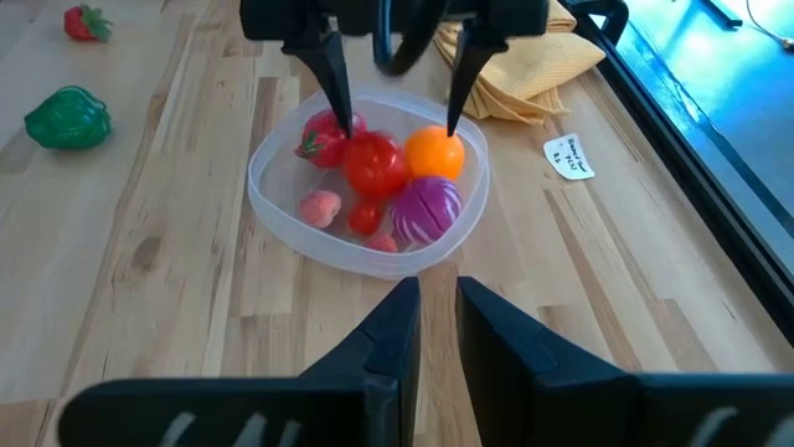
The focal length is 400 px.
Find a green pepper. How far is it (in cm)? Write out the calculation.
Pixel: (68, 118)
Edges: (42, 146), (98, 101)
Size in the image = sqrt((98 - 42)^2 + (146 - 101)^2) = 72 px
True size: about 5.9 cm
Distance from the camera = focal length * true size / size in the image = 400 * 5.9 / 72 = 32.8 cm
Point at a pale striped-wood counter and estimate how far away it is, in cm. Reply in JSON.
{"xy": [148, 324], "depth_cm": 27.2}
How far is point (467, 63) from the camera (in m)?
0.24
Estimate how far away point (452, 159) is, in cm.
33.1
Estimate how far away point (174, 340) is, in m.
0.27
